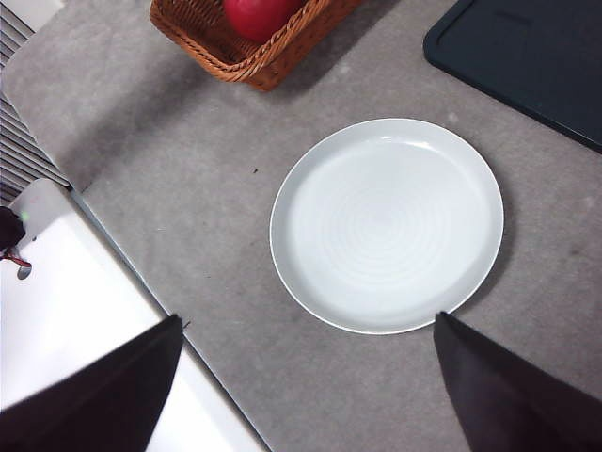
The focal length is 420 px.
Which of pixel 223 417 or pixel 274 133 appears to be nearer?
pixel 223 417

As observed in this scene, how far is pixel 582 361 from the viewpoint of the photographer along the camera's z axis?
27.6cm

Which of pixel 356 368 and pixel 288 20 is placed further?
pixel 288 20

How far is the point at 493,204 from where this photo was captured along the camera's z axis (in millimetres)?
319

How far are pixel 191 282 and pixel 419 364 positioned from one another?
0.703 ft

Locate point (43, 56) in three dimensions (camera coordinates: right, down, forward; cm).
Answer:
(-38.9, -24.8, 62.4)

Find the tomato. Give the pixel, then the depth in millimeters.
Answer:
[256, 15], 418 millimeters

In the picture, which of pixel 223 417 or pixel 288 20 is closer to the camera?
pixel 223 417

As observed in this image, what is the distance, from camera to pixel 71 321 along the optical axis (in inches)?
16.83

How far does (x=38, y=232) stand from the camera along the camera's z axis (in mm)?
492

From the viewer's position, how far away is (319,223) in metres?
0.370

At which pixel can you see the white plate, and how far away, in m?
[388, 224], 0.350 m

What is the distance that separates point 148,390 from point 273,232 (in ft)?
0.872

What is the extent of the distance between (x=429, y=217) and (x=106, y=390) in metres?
0.293

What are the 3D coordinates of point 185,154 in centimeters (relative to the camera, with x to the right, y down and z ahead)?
(-13.2, -7.5, 45.8)

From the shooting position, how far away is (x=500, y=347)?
0.099 m

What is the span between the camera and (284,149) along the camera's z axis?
1.371 ft

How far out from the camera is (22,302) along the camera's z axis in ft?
1.508
